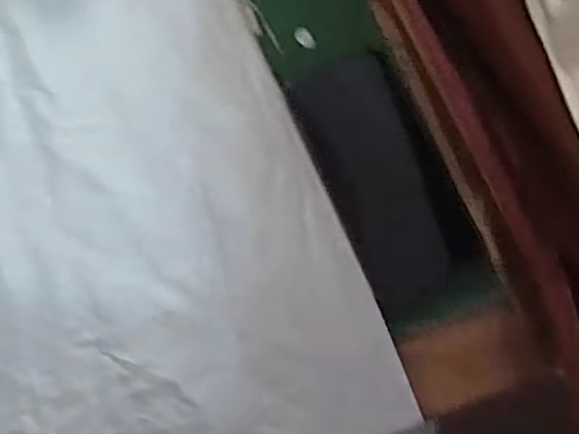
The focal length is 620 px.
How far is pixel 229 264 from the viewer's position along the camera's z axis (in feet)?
1.32

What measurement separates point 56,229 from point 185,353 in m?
0.12

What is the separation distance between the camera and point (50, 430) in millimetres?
370

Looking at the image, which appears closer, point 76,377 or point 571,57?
point 571,57

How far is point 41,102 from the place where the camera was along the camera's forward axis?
435mm

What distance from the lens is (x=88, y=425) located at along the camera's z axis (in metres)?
0.38

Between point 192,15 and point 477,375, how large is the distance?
0.32m

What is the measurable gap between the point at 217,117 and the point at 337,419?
0.694 ft

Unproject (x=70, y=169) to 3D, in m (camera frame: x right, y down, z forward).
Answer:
(-0.153, -0.034, 0.422)

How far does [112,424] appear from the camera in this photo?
1.238 feet

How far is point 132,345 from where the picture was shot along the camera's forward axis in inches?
15.24

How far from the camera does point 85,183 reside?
16.51 inches

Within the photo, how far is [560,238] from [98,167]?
291 mm

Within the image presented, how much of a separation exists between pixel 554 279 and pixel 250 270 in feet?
0.58

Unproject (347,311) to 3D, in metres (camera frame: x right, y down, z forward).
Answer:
(0.035, 0.058, 0.394)

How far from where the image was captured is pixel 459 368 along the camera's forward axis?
398 millimetres

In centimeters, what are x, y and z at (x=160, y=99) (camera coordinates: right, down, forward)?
(-9.3, -8.5, 43.7)

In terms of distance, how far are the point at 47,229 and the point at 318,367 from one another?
19.8cm

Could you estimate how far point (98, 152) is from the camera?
0.43m
